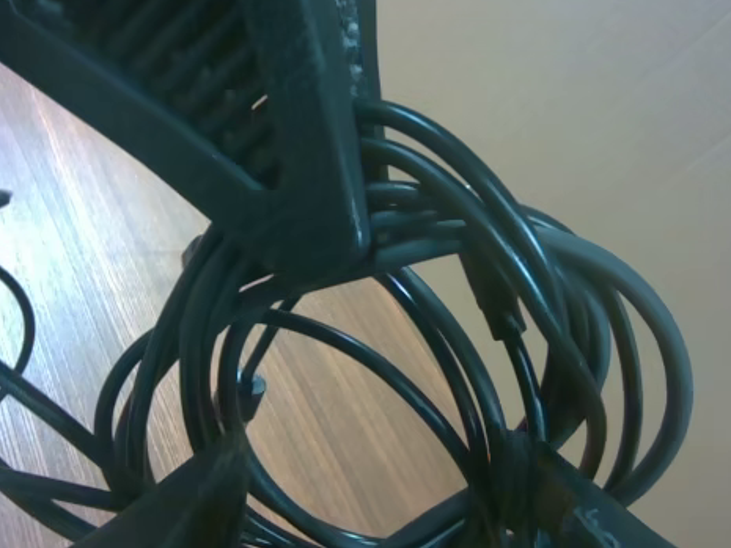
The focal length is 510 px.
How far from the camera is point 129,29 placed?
7.6 cm

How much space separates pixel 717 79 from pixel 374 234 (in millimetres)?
558

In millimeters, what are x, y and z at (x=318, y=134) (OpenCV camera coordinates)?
(-6, -19, 71)

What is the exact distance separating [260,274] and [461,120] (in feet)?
2.020

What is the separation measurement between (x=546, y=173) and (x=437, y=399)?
30.9 cm

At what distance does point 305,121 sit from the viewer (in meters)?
0.070

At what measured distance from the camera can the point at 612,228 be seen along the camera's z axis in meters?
0.550

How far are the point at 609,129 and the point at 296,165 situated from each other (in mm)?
565

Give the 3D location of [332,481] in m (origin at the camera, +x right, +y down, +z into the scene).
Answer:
(-0.031, 0.197, 0.485)

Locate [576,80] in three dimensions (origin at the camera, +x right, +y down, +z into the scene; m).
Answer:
(0.237, -0.217, 0.561)

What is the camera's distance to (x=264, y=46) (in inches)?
2.69

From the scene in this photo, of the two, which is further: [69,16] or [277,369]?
[277,369]

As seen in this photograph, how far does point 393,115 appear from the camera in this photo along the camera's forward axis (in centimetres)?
8.3

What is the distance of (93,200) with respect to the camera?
52.3cm

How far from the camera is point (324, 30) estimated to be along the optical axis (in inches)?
2.69

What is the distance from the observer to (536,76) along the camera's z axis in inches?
23.15

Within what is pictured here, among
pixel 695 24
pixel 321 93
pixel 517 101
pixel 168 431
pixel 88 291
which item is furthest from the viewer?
pixel 517 101

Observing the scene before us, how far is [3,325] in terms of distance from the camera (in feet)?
1.301

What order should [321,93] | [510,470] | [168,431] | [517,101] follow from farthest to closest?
[517,101] → [168,431] → [510,470] → [321,93]

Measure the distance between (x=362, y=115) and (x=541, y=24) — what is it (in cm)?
60.1

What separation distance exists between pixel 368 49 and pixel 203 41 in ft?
0.088

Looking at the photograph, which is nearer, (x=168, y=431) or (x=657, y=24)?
(x=168, y=431)

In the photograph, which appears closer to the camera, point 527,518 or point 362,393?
point 527,518
